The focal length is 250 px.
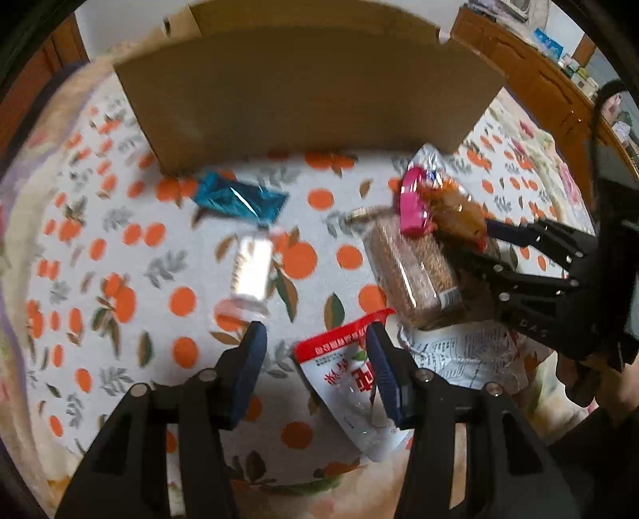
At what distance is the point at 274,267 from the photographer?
6.57 inches

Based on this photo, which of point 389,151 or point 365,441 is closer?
point 365,441

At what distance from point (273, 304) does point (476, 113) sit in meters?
0.256

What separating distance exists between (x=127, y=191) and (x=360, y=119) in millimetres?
221

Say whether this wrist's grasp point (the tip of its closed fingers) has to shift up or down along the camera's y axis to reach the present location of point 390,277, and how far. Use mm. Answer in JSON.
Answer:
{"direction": "up", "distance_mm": 27}

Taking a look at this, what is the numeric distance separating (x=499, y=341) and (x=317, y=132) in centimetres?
23.5

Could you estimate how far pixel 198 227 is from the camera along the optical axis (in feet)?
0.559

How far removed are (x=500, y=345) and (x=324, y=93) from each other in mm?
243

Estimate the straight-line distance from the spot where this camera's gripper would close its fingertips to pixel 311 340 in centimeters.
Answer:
1.6

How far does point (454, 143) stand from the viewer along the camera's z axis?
0.710ft

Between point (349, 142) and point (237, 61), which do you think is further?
point (349, 142)

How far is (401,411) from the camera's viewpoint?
0.064 meters

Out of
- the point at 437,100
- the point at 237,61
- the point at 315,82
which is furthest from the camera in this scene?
the point at 437,100

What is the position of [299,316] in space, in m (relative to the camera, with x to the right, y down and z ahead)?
(-0.012, 0.033, 0.157)

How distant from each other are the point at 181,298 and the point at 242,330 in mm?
50

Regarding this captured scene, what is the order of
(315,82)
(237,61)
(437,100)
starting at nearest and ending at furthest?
(237,61) < (315,82) < (437,100)

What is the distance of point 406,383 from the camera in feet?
0.238

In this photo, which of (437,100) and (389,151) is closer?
(437,100)

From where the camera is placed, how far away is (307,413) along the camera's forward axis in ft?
0.446

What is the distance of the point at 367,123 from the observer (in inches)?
7.11

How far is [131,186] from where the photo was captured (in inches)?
6.96

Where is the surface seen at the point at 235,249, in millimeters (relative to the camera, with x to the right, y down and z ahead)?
(-58, -11, 168)

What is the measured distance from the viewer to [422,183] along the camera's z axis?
0.581 feet

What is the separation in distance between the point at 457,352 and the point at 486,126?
37.0 centimetres

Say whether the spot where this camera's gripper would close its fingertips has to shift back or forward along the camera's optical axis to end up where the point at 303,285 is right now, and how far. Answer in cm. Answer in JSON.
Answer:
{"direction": "forward", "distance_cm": 3.4}

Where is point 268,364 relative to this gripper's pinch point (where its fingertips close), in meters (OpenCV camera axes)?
(-0.030, 0.028, 0.014)

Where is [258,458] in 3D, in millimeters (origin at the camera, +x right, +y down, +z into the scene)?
(-39, 126, 120)
